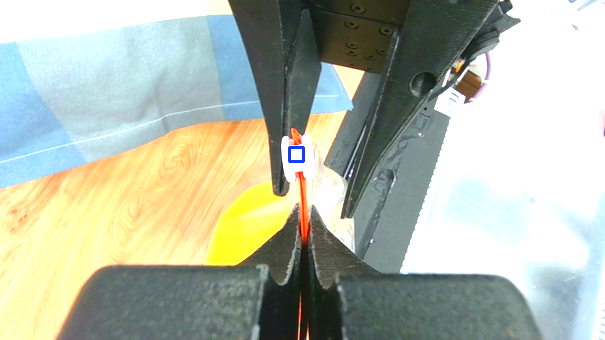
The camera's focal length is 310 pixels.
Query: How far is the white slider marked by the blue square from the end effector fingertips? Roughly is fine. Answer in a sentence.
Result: The fingertips are 4 cm from the white slider marked by the blue square.
